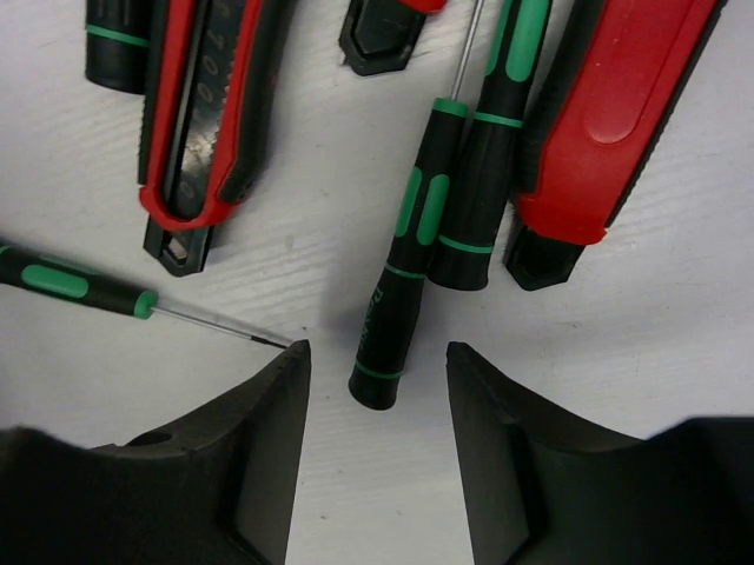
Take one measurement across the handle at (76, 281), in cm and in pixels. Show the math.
True size ≈ 1.1 cm
Opposite edges: (71, 300), (80, 267)
Apparent size = √((80 − 71)² + (300 − 267)²) = 34 px
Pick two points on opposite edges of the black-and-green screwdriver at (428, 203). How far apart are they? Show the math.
True size ≈ 1.2 cm
Opposite edges: (404, 197), (443, 208)
Apparent size = √((443 − 404)² + (208 − 197)²) = 41 px
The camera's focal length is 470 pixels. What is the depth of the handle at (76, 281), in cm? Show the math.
Distance from the camera = focal length × true size ÷ apparent size = 470 × 1.1 ÷ 34 = 15.2 cm
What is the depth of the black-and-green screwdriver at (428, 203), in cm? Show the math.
Distance from the camera = focal length × true size ÷ apparent size = 470 × 1.2 ÷ 41 = 13.8 cm
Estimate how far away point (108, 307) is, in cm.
15.6
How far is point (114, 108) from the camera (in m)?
0.14
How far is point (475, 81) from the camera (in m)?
0.13
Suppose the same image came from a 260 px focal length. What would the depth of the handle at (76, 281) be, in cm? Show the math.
Distance from the camera = focal length × true size ÷ apparent size = 260 × 1.1 ÷ 34 = 8.4 cm
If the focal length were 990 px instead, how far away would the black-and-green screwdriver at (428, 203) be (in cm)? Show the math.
Distance from the camera = focal length × true size ÷ apparent size = 990 × 1.2 ÷ 41 = 29.0 cm
